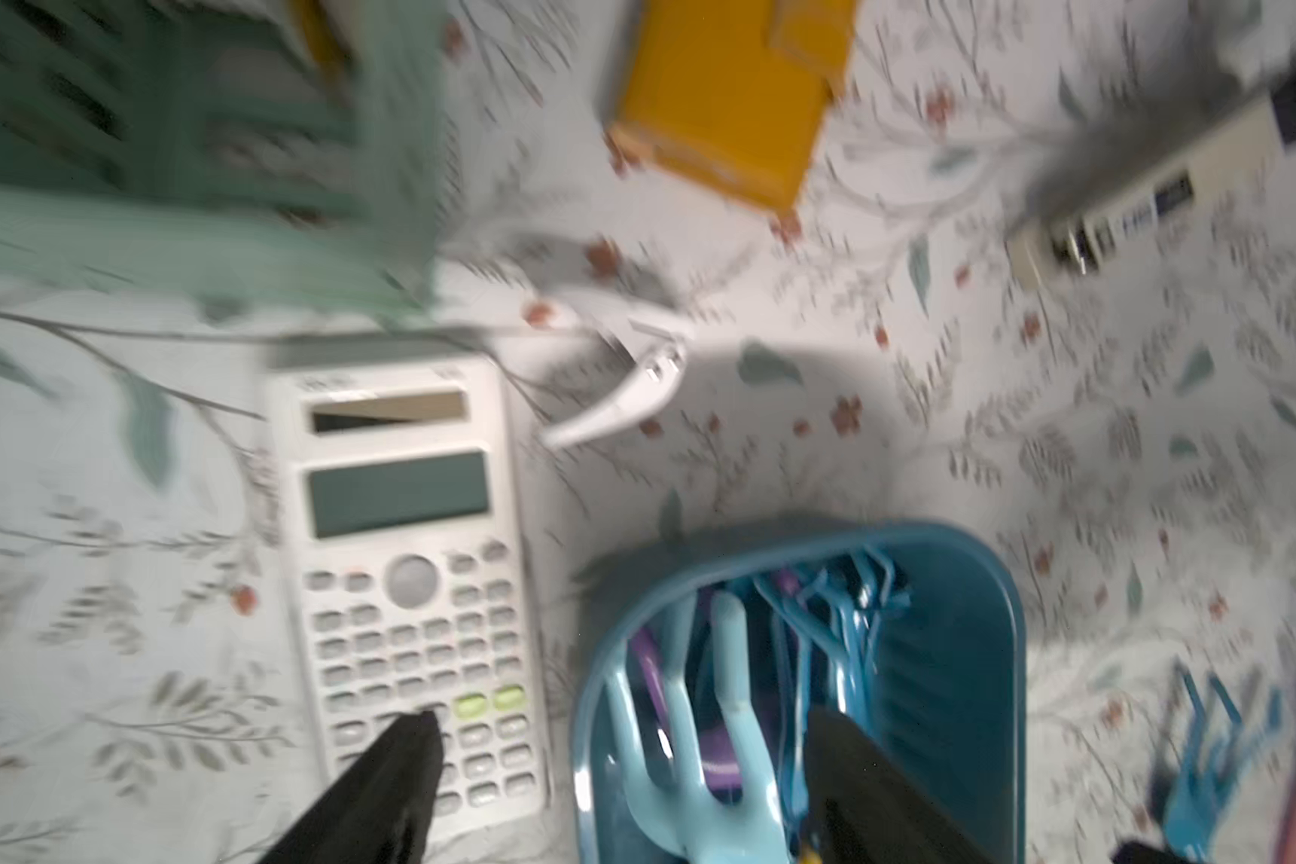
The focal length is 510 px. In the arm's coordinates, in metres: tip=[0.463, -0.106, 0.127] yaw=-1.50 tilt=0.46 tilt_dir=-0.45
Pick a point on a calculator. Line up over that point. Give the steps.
Calculator: pixel (412, 607)
Where the gripper would land: (547, 566)
Gap right in the picture ~ -0.050 m
Gap up in the picture ~ -0.007 m
Picture right, in the arm's axes = (cos(yaw), sin(yaw)) = (cos(-1.50), sin(-1.50)) = (0.071, -0.997)
Picture up, in the arm's axes = (-sin(yaw), cos(yaw)) = (0.997, 0.071)
Move = gap right * picture right + gap up * picture up = -0.050 * (0.071, -0.997) + (-0.007) * (0.997, 0.071) = (-0.011, 0.049) m
Target = tip + move = (0.463, -0.106) + (-0.011, 0.049) = (0.452, -0.057) m
Distance to move = sqrt((-0.011)**2 + 0.049**2) = 0.050 m
Already lined up (within 0.02 m)? 0.050 >= 0.02, so no
